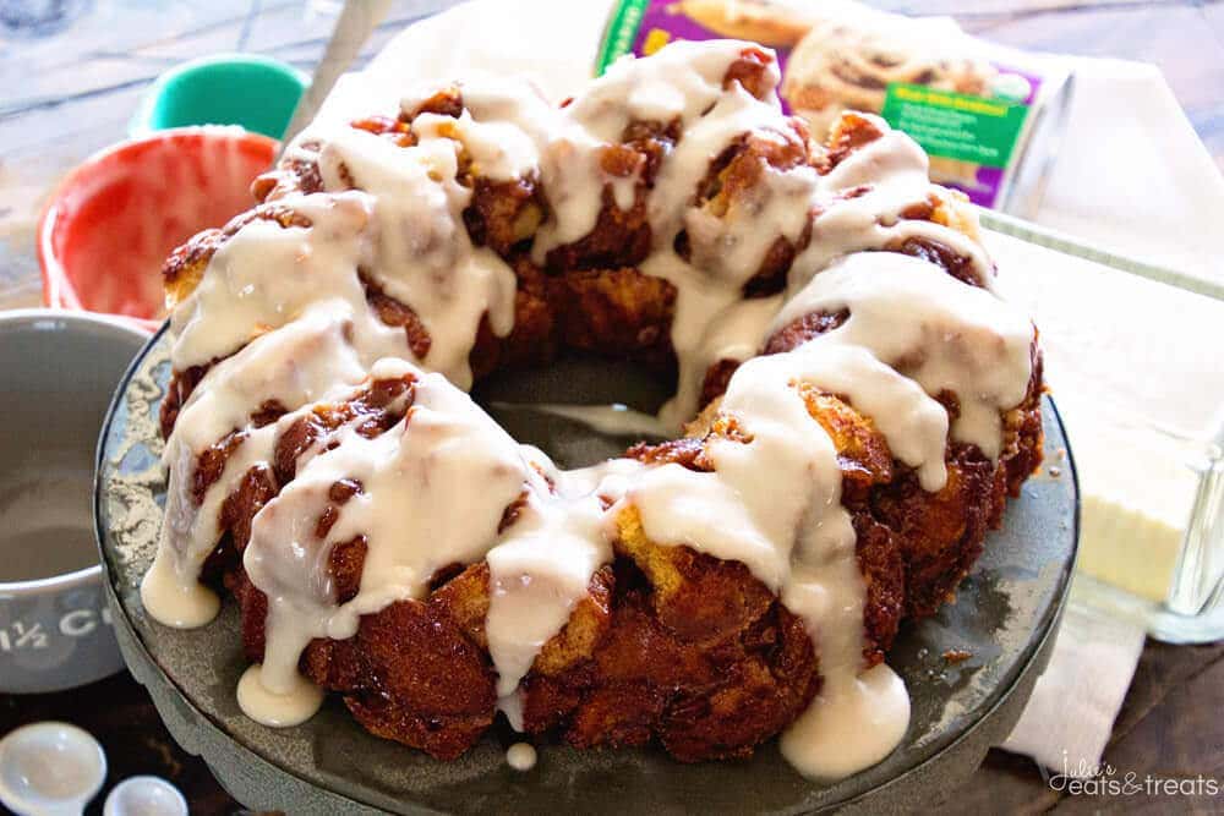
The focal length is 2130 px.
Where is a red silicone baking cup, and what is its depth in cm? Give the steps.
Pixel: (141, 215)
Endpoints: (43, 291), (249, 132)
Span in the image = sqrt((249 - 43)^2 + (291 - 132)^2) = 260 px
Actual span: about 9.4 cm
Depth = focal length * actual span / span in the image = 2130 * 9.4 / 260 = 77.0 cm
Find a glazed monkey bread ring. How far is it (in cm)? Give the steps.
Pixel: (650, 536)
Endpoints: (167, 444), (1036, 389)
Span in the image = sqrt((1036 - 167)^2 + (444 - 389)^2) = 871 px
Actual span: about 22.3 cm
Depth = focal length * actual span / span in the image = 2130 * 22.3 / 871 = 54.5 cm
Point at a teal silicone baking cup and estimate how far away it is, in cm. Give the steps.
Pixel: (223, 96)
Endpoints: (141, 104), (309, 83)
Span in the image = sqrt((309 - 141)^2 + (104 - 83)^2) = 169 px
Actual span: about 6.7 cm
Depth = focal length * actual span / span in the image = 2130 * 6.7 / 169 = 84.4 cm
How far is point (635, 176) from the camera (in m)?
0.603
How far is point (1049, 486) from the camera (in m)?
0.591
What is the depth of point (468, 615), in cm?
51.1
